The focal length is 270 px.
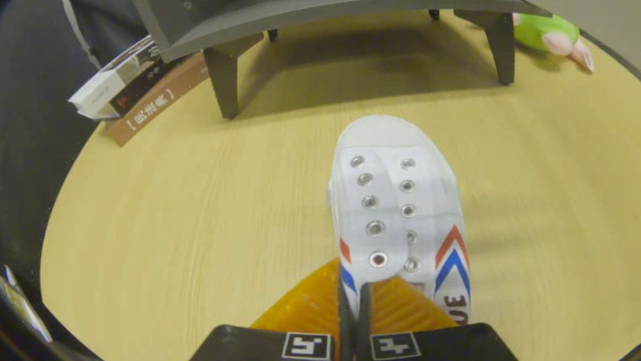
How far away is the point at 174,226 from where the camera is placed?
0.227 metres

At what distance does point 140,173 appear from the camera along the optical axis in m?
0.292

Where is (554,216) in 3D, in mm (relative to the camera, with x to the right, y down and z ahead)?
(191, 42, 153)

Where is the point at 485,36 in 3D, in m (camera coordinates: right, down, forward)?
(0.309, -0.309, 0.356)

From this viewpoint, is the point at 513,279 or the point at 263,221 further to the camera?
the point at 263,221

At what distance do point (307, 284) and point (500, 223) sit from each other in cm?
15.2

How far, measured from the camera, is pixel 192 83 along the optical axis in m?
0.411

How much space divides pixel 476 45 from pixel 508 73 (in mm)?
143

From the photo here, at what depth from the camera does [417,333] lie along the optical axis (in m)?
0.070

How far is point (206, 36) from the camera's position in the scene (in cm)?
21.1

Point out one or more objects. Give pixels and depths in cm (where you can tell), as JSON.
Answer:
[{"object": "green plush toy", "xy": [549, 35], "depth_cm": 21.4}, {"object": "white canvas shoe", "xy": [397, 210]}]

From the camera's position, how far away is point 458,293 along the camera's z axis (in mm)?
105

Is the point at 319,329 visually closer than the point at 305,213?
Yes

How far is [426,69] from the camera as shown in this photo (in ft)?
1.027

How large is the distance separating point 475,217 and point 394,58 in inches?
11.63

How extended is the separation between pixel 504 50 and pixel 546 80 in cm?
11.5

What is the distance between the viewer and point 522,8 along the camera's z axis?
0.149 m

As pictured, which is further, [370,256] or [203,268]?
[203,268]
